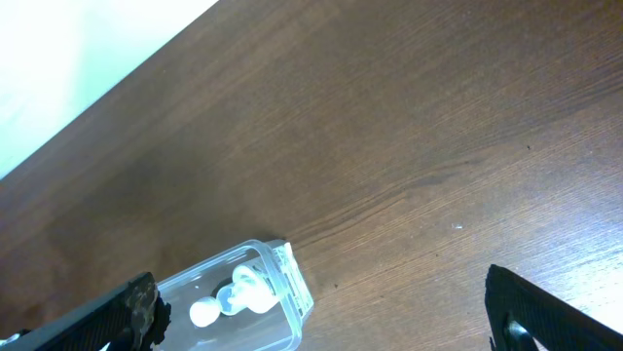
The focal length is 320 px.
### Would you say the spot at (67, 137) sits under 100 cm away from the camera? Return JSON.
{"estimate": true}

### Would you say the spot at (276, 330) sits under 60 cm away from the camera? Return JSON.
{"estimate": true}

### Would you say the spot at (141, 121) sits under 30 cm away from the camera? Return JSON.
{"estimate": false}

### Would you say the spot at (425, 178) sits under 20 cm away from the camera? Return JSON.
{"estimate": false}

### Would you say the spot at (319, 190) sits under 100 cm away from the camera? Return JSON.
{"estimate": true}

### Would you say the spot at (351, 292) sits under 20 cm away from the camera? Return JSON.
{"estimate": false}

